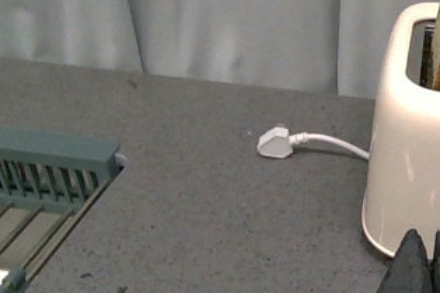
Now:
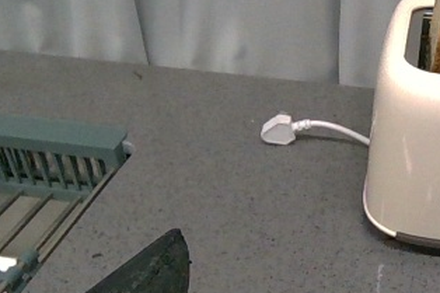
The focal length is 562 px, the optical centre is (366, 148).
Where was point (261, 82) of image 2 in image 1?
[258, 91]
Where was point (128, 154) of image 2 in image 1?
[121, 167]
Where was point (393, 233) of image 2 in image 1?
[391, 253]
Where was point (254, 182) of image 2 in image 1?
[249, 198]
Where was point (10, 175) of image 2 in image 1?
[0, 187]
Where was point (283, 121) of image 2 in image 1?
[280, 134]
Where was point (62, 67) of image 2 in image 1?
[55, 75]
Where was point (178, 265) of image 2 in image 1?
on the gripper
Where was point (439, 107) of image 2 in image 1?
out of view
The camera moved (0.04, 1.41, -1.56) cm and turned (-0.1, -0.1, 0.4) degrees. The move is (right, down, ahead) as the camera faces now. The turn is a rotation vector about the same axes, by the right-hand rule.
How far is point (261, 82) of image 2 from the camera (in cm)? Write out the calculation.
In image 1: (258, 91)
Lens distortion: small
Corrected for the turn = (258, 91) rotated by (0.1, 0.1, -0.4) degrees = (259, 91)
Shift in y = 91 − 82 = 9 px, too small to triangulate
Estimated depth ≈ 75.2 cm
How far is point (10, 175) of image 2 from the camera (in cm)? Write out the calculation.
In image 1: (0, 187)
Lens distortion: too large to triangulate
Estimated depth ≈ 64.4 cm
